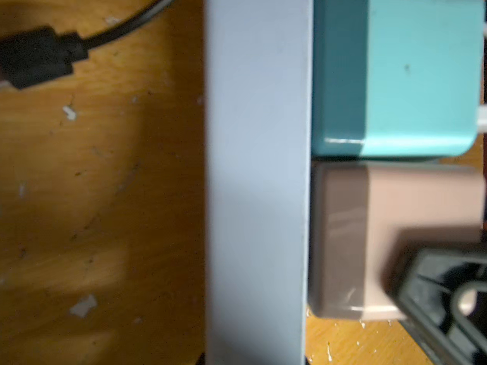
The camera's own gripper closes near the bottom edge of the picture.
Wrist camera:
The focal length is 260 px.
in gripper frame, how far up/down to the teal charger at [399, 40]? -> 9.5cm up
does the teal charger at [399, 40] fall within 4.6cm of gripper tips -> no
